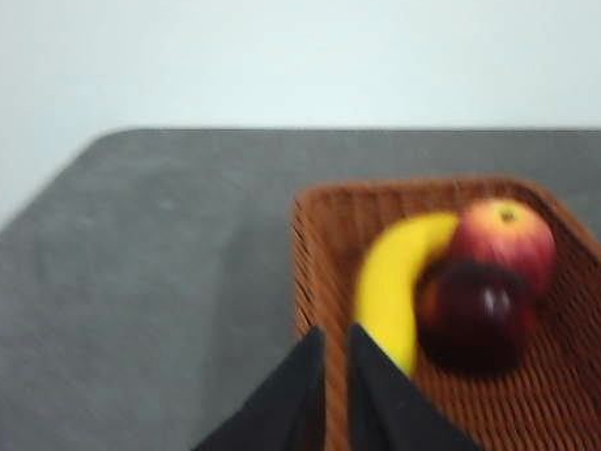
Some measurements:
The surface at column 127, row 332 is how far from the camera, in mm? A rough figure will do.
Answer:
~413 mm
At what distance from the camera does the wicker basket at pixel column 588, row 383 appear, in mm? A rough figure will do.
Answer:
~334 mm
If I'm looking through this camera, how far away is the surface at column 413, row 107, in mm? A rough figure will do.
Answer:
~733 mm
Quick one: depth of the surface at column 204, row 238, in mm? A rough figure will do.
Answer:
~522 mm
Estimate the extra distance from the camera to the surface at column 490, row 133 compared with the surface at column 383, row 340. Answer in mm. A rough figure will do.
Answer:
~405 mm
Between the surface at column 386, row 1 and the surface at column 186, row 390, what's closest to the camera?
Answer:
the surface at column 186, row 390
